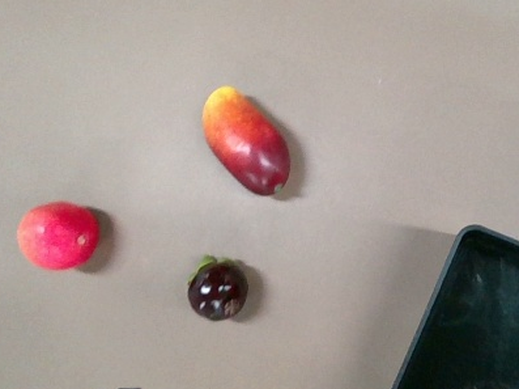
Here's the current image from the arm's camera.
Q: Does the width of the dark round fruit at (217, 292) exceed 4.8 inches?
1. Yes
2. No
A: 2
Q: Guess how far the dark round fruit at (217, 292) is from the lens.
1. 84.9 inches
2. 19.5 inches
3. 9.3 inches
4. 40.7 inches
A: 2
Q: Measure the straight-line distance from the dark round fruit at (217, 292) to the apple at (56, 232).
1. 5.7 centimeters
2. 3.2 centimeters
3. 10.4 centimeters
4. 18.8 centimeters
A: 4
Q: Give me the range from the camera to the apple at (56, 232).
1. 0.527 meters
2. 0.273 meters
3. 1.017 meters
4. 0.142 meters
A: 1
